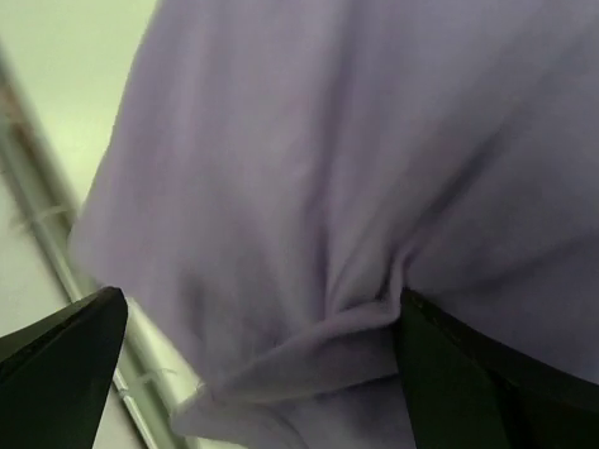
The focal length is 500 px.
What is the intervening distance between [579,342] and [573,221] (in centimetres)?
3.0

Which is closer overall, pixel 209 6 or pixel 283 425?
pixel 209 6

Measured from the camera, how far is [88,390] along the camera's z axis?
0.116 metres

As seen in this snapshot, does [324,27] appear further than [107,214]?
No

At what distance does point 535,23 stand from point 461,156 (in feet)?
0.110

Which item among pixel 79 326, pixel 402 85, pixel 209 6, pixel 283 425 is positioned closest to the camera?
pixel 79 326

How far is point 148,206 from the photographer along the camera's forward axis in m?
0.182

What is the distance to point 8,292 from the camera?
10.01 inches

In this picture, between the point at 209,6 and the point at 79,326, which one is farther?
the point at 209,6

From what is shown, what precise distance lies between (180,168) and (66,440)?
0.310 ft

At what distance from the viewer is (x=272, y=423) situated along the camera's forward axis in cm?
17.8

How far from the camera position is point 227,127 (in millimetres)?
158

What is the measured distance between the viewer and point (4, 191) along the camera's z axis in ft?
0.770

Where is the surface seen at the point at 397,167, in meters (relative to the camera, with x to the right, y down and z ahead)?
(0.026, -0.015, 0.133)

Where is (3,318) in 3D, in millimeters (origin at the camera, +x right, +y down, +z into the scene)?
(-163, 52, 263)

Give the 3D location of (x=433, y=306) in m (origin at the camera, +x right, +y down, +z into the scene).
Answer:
(0.034, 0.021, 0.126)

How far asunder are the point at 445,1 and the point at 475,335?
0.264 feet

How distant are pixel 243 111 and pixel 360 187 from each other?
4.4 cm

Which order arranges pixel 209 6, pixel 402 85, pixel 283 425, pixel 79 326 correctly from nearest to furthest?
pixel 79 326 → pixel 402 85 → pixel 209 6 → pixel 283 425

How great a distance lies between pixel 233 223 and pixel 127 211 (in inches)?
2.03

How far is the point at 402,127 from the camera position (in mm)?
132

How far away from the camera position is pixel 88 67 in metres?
0.196

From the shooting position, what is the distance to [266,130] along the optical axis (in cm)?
15.0
